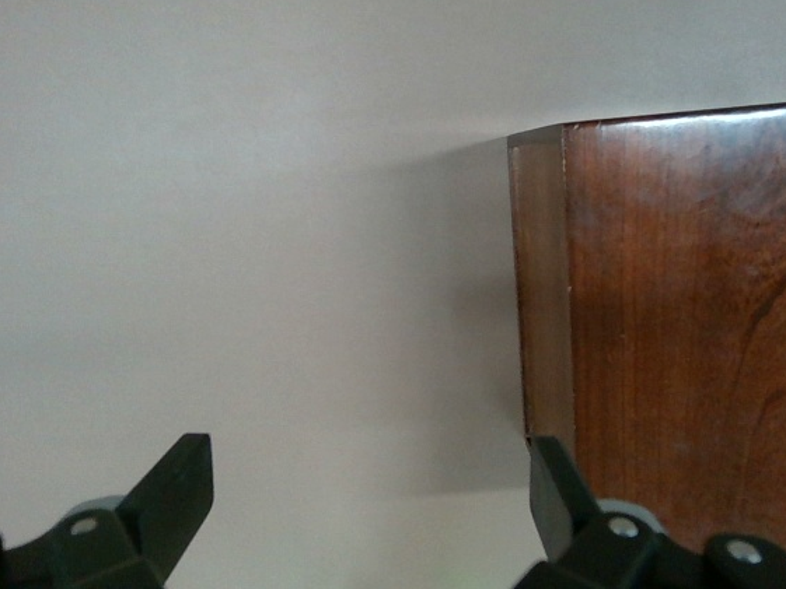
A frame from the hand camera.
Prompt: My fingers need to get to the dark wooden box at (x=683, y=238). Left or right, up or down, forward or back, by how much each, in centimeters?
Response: right 20.2 cm, up 5.8 cm, forward 21.6 cm

